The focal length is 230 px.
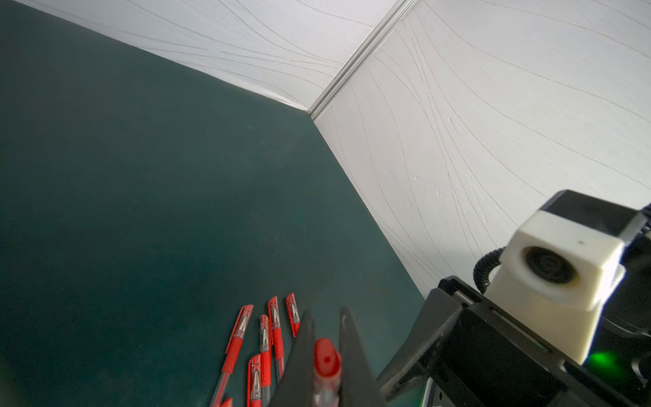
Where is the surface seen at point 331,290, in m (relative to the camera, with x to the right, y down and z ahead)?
(0.015, 0.147, 0.382)

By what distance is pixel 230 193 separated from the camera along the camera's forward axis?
0.348m

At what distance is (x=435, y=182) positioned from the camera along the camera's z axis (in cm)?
61.1

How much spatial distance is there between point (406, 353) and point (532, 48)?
0.669m

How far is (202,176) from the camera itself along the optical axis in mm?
328

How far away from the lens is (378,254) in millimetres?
559

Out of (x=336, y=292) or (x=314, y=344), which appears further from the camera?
(x=336, y=292)

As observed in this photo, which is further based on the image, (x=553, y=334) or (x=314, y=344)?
(x=553, y=334)

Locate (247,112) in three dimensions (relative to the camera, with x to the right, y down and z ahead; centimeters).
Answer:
(-16.6, -17.5, 50.9)

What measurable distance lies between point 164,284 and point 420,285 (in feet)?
2.038

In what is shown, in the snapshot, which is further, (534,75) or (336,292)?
(534,75)

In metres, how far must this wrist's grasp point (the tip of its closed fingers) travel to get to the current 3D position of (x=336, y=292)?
0.310

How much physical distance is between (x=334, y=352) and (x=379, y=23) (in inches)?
31.51

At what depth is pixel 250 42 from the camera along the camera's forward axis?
49.3 centimetres

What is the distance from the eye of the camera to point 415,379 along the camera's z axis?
5.24 inches

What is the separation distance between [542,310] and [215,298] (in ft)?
0.897

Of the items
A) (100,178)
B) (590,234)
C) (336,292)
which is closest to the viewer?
(590,234)

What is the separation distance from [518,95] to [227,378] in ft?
2.326

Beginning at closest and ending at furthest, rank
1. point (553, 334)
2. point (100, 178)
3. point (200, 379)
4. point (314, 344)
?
point (314, 344) < point (553, 334) < point (200, 379) < point (100, 178)

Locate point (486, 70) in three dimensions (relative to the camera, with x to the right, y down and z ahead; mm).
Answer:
(391, -280, 539)

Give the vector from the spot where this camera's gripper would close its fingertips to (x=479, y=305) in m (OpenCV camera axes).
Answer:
(0.099, 0.013, 0.047)

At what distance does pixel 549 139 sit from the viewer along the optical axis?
18.92 inches

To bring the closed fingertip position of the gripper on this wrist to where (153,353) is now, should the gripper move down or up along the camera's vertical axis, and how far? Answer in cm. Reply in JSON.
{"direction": "down", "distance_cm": 7.4}

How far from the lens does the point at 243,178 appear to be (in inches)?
15.10

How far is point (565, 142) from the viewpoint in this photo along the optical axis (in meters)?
0.468

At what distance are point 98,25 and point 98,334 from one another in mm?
408

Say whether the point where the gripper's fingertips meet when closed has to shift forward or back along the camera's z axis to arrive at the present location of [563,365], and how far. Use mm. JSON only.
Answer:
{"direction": "forward", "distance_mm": 23}
